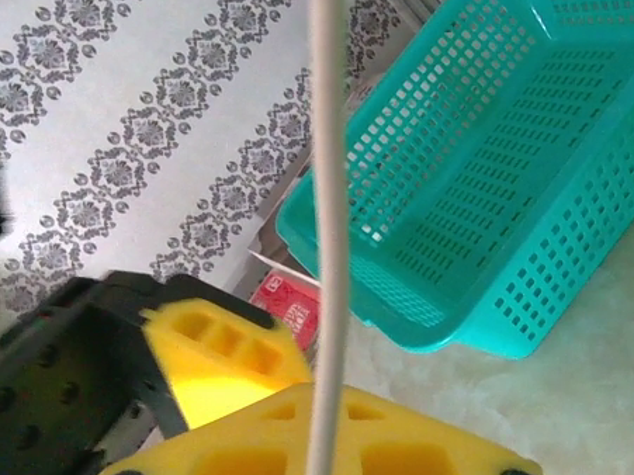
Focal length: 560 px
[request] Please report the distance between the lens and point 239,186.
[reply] About 707 millimetres.
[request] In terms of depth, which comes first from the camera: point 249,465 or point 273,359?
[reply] It's point 249,465.
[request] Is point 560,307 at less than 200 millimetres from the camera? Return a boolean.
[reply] false
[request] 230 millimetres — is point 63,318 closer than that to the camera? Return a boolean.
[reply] true
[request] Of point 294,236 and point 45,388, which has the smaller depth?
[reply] It looks like point 45,388 is nearer.
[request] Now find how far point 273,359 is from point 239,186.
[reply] roughly 556 millimetres
